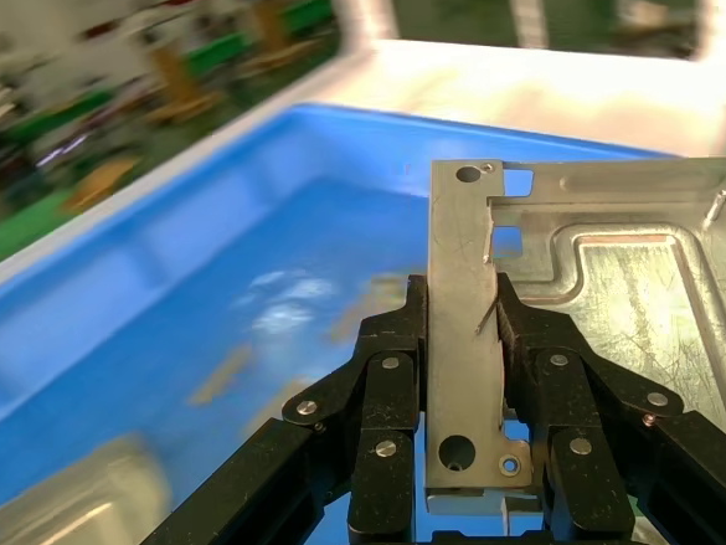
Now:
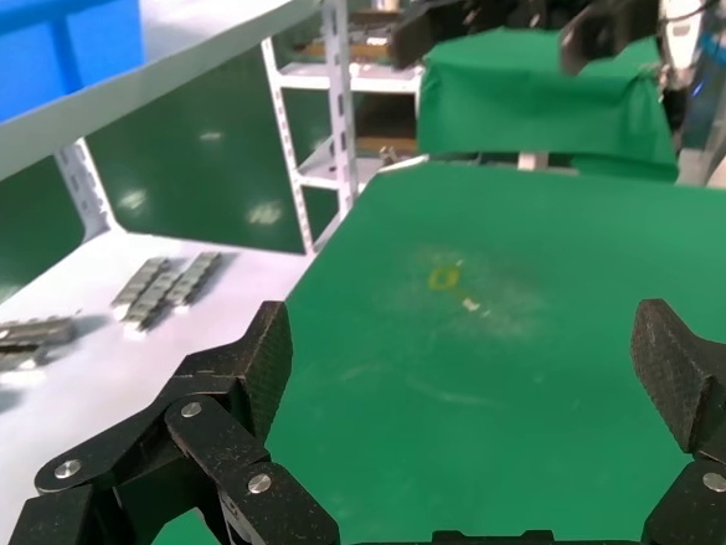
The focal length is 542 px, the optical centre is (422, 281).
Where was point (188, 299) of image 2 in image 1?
hidden
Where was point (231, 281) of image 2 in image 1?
hidden
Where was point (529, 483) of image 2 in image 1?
out of view
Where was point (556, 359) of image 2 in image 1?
out of view
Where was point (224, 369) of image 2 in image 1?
on the gripper
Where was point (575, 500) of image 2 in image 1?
out of view
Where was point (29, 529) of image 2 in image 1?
on the gripper
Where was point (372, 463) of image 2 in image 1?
out of view
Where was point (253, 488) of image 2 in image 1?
on the gripper
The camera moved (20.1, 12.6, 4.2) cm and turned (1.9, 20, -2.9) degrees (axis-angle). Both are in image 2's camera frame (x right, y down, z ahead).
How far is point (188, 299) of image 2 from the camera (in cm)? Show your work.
In image 1: hidden, so can't triangulate
Depth ≈ 71.8 cm
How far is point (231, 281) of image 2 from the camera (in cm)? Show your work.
In image 1: hidden, so can't triangulate
Depth ≈ 75.6 cm
